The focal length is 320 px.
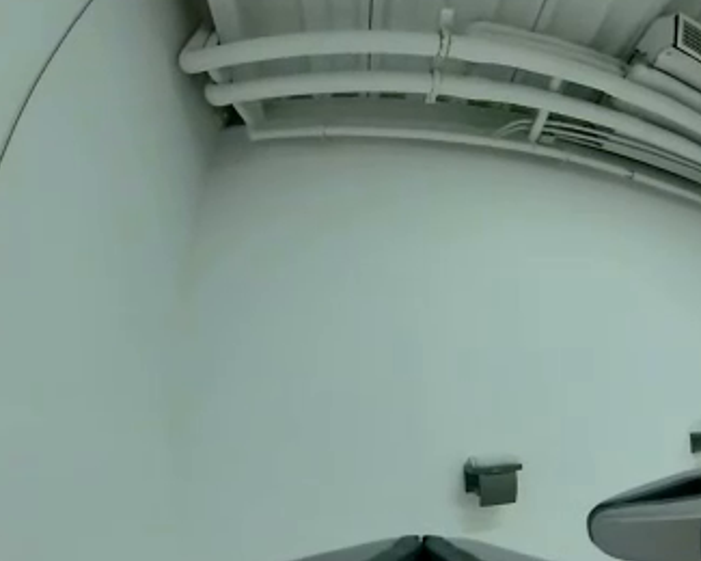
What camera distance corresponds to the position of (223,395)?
1114 mm

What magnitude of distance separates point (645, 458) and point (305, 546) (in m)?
1.392

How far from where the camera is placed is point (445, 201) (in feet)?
4.628

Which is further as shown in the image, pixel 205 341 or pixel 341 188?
pixel 341 188

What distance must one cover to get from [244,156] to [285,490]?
1482mm

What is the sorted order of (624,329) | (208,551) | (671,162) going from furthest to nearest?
1. (671,162)
2. (624,329)
3. (208,551)

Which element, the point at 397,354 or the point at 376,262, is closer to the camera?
the point at 397,354

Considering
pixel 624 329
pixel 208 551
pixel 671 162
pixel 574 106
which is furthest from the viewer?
pixel 671 162

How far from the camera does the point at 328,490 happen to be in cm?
93.1

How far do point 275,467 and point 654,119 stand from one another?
2275mm

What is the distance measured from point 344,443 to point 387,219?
0.901 metres

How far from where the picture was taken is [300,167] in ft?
5.096

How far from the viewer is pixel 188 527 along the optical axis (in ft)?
2.983

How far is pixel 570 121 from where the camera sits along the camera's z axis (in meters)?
1.382

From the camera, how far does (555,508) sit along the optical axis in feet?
2.641

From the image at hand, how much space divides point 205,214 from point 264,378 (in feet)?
2.628

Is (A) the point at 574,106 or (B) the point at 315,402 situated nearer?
(B) the point at 315,402

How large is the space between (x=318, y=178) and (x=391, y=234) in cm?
44.0

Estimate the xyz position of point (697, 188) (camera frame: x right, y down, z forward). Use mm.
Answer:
(2021, -749, 1373)

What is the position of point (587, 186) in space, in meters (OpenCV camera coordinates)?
(1.166, -0.556, 1.440)

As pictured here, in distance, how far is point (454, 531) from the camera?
0.820 metres

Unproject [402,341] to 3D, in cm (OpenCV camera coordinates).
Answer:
(18.2, 21.5, 114.1)

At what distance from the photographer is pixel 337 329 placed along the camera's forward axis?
1185 millimetres
